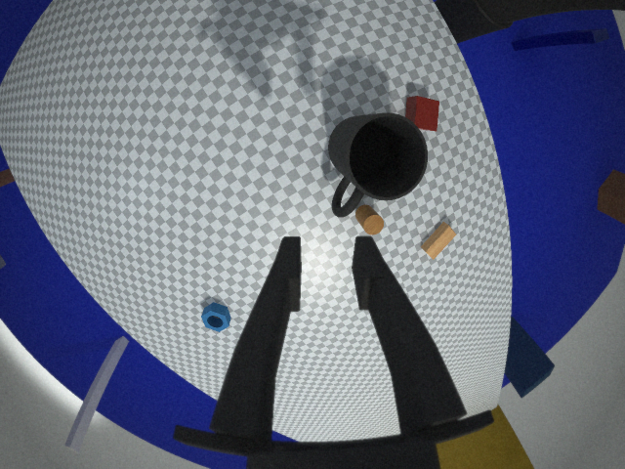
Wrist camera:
- which one is more distant the nut at pixel column 214, row 320 or the block at pixel column 423, row 112
- The nut
- How far off is point column 104, row 48 from whoever took this picture?
- About 18.0 centimeters
- Camera distance of point column 437, row 161?
- About 29.2 centimeters
- Is the distance from the camera to point column 556, row 209 greater than the distance to the cylinder at pixel column 369, row 220?
- Yes
- Please compute the straight-line distance between the cylinder at pixel column 369, row 220 and the nut at pixel column 214, row 320.
- About 27.3 centimeters
- Does the mug at pixel column 376, row 158 fall at a range of less than 20 centimeters from the camera?
- No
- How distant is the mug at pixel column 376, row 158 from the block at pixel column 423, row 112?
- About 7.9 centimeters
- Between point column 271, row 262 and point column 326, row 23, which is nearer the lens?
- Point column 326, row 23
